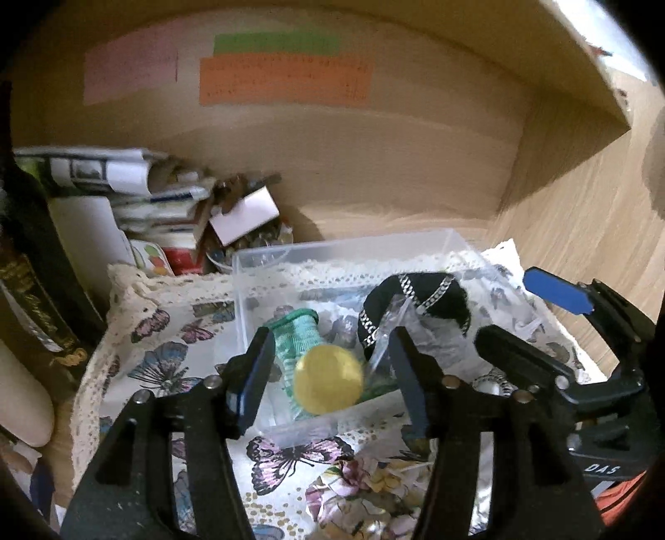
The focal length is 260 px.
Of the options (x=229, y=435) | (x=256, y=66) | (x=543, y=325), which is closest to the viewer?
(x=229, y=435)

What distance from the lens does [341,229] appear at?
1.254 feet

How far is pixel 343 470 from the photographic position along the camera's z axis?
134mm

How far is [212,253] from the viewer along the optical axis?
25.7 centimetres

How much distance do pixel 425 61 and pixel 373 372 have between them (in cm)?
37.0

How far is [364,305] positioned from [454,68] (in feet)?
1.143

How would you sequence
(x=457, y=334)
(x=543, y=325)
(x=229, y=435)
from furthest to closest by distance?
(x=543, y=325) → (x=457, y=334) → (x=229, y=435)

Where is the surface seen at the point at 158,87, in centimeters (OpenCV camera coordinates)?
(-20.3, -21.2, 18.7)

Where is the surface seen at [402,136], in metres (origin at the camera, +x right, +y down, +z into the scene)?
(0.098, -0.184, 0.309)

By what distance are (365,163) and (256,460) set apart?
35.0 centimetres

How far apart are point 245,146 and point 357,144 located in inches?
5.63

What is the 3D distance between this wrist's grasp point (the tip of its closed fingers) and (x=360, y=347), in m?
0.109

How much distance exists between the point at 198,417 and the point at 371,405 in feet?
0.323

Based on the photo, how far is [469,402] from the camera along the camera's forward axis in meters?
0.061

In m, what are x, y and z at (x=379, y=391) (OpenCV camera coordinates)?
(0.035, 0.089, 0.170)

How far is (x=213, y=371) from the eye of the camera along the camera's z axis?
189 mm

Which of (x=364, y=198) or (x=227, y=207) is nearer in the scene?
(x=227, y=207)

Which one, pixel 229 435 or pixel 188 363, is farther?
pixel 188 363

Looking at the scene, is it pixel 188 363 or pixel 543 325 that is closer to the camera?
pixel 188 363

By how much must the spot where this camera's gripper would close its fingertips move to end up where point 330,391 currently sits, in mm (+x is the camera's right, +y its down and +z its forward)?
(-1, 39, 14)

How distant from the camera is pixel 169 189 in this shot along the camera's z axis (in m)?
0.194

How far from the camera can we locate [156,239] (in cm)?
19.5

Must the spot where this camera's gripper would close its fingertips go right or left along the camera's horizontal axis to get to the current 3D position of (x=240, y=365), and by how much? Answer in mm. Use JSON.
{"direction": "left", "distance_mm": 34}

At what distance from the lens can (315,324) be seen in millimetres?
220

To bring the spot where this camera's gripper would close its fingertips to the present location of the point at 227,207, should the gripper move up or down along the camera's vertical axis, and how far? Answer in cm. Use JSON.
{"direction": "up", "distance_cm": 9.6}

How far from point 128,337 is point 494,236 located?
618 mm

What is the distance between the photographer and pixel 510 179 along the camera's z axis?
38.2cm
